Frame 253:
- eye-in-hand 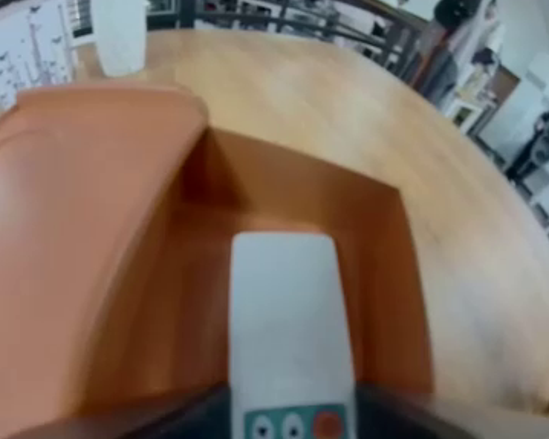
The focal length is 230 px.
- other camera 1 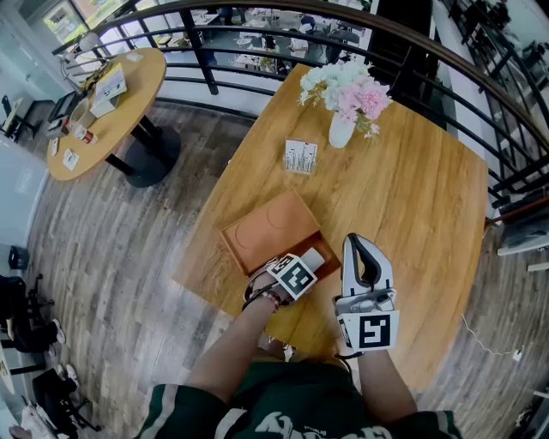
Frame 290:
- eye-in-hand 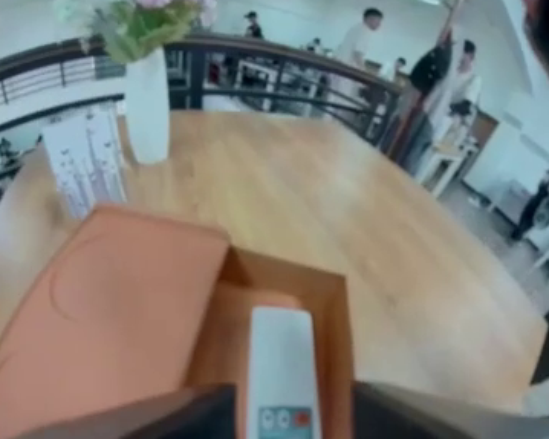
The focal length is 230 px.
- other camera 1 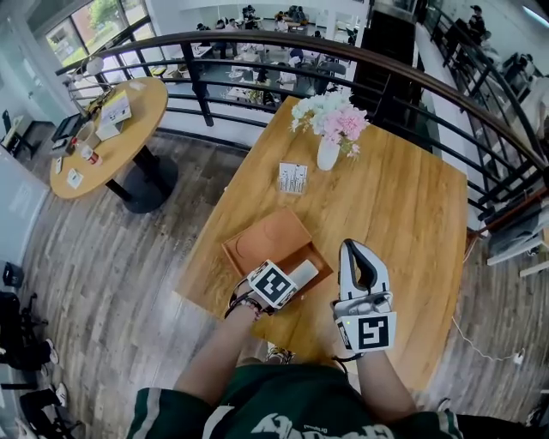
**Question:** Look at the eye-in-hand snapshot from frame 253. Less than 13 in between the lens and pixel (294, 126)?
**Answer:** yes

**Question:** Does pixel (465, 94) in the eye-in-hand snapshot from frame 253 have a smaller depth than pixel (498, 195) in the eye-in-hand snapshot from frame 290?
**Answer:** yes

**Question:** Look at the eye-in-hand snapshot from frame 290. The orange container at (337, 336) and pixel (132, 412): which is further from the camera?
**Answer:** orange container at (337, 336)

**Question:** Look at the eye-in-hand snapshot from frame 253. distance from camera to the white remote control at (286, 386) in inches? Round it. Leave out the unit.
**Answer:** 3

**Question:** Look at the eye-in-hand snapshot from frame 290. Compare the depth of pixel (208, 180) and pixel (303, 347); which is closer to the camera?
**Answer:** pixel (303, 347)

